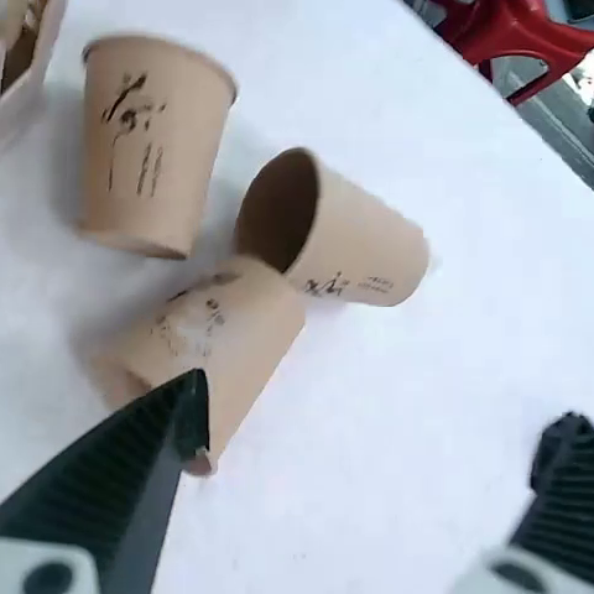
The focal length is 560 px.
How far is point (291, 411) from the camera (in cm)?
33.2
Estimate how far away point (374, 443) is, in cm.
35.7
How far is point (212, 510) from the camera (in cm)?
29.9
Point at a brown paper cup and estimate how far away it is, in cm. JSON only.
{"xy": [157, 98], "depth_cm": 23.1}
